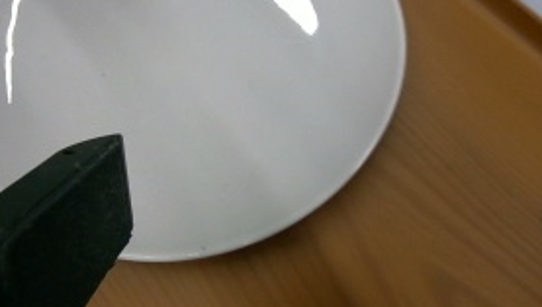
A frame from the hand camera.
Question: Next: the surface at 337,194 or the surface at 30,75, which is closer to the camera?
Answer: The surface at 337,194 is closest.

Question: I need to know which is nearer the camera, the surface at 323,4 or the surface at 169,266.
Answer: The nearer one is the surface at 169,266.

Question: From the camera's point of view, is the surface at 505,22 or the surface at 382,223 farther away?
Answer: The surface at 505,22.

Question: I'd like to know the distance between the surface at 30,75 and the surface at 337,194.
Answer: Just about 16 centimetres.

Question: Please verify whether the lens is less than 10 centimetres from the surface at 490,212. True or false?
Answer: False

